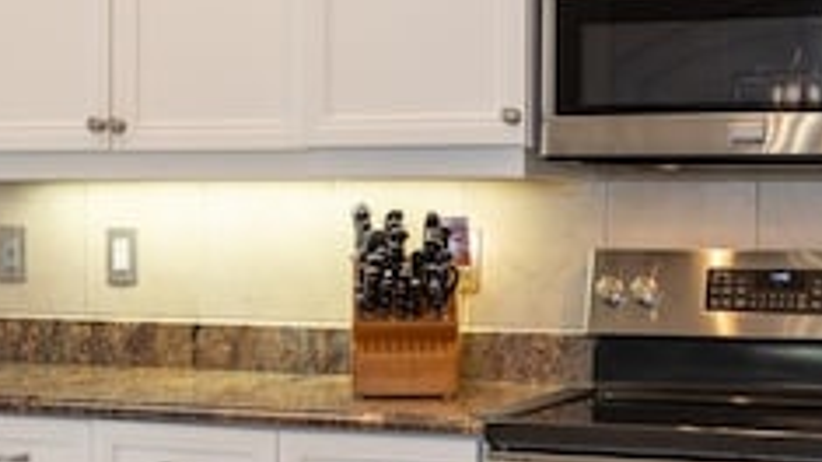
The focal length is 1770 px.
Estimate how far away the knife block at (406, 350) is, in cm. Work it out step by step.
Edges: (350, 350), (461, 350)
Actual size ≈ 20.7 cm
Apparent size = 461 - 350 = 111 px
Depth = focal length * actual size / apparent size = 1770 * 20.7 / 111 = 330.1 cm
